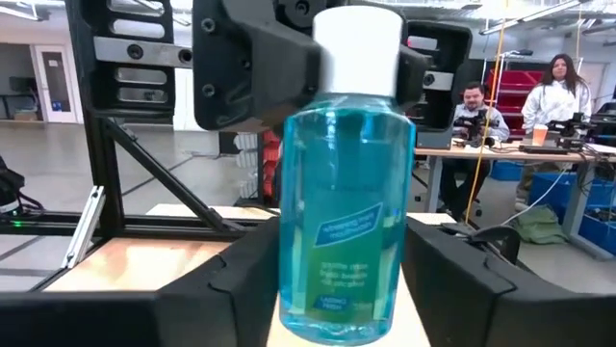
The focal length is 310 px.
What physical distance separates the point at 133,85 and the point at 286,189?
0.103 m

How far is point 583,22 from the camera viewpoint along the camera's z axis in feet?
13.993

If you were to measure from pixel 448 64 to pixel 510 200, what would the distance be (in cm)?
372.6

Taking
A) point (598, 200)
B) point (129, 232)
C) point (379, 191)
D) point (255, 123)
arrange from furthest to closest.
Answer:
1. point (598, 200)
2. point (129, 232)
3. point (255, 123)
4. point (379, 191)

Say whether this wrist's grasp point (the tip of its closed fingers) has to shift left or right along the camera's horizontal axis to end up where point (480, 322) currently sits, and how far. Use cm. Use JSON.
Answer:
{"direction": "right", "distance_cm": 2.4}

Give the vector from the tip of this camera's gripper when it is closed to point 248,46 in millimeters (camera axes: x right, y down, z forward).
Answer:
(-35, -69, 14)

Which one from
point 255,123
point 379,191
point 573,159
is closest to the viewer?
point 379,191

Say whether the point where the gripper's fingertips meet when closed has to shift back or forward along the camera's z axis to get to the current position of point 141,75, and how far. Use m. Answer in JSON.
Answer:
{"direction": "forward", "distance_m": 0.036}

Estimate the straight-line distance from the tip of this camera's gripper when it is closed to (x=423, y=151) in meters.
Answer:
2.141

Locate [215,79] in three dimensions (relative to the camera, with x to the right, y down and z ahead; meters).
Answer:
(-0.040, -0.041, 0.132)

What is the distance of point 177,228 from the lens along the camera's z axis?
0.631m

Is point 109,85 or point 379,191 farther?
point 109,85

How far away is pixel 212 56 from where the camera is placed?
13.0 centimetres

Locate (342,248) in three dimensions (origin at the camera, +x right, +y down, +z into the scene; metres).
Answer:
(0.009, 0.020, 0.086)

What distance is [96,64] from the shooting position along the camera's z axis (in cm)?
13.5

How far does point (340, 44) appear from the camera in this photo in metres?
0.084

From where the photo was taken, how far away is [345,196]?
8.4 centimetres

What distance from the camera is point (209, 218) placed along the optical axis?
615 millimetres

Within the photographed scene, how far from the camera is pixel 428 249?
82mm

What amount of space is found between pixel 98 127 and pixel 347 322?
626mm

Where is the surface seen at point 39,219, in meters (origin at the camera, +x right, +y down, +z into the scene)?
(-0.572, 0.094, 0.651)

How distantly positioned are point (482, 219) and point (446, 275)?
3118mm

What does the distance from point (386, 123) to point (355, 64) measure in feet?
0.060

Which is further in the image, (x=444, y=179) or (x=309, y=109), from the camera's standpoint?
(x=444, y=179)

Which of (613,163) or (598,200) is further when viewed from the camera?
(598,200)

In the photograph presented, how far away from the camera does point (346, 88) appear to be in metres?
0.085

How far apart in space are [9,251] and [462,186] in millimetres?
3404
